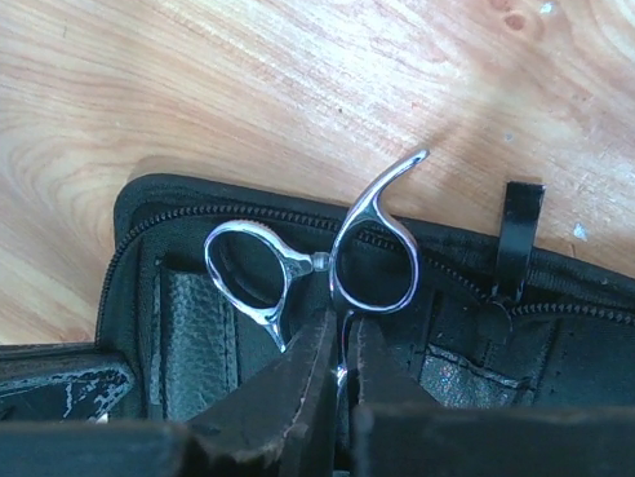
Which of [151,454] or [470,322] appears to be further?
[470,322]

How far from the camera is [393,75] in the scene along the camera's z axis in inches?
5.12

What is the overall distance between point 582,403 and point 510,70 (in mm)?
86

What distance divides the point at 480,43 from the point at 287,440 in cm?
9.7

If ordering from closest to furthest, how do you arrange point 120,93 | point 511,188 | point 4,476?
point 4,476 < point 511,188 < point 120,93

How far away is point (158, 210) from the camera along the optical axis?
16.0 cm

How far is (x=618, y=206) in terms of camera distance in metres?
0.124

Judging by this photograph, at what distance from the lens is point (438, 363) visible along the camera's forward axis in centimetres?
14.5

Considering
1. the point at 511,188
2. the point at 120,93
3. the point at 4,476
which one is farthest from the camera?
the point at 120,93

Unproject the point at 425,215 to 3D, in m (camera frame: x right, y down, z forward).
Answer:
(0.028, -0.006, 0.140)

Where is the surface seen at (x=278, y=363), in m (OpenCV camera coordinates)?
(-0.007, 0.024, 0.105)

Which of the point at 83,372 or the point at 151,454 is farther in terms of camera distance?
the point at 83,372

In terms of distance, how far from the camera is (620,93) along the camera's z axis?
116 mm

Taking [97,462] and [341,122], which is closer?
[97,462]

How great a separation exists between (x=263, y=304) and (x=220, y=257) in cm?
1.8

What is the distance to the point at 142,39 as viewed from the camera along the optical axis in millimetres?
147

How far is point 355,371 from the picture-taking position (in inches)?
3.96

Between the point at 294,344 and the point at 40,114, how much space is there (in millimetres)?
105

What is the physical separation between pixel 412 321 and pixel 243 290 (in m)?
0.048

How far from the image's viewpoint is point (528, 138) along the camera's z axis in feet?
0.410

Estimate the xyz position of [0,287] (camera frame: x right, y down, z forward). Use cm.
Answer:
(-10.7, 1.7, 19.6)

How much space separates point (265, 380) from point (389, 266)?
0.056m

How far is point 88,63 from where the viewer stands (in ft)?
0.507
